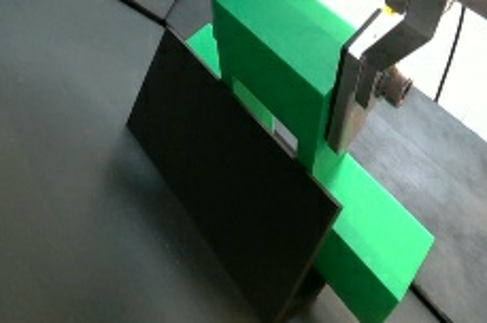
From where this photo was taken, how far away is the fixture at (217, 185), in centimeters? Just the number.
15.5
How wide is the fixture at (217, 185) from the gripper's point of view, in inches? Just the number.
2.0
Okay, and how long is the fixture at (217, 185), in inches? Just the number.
4.6
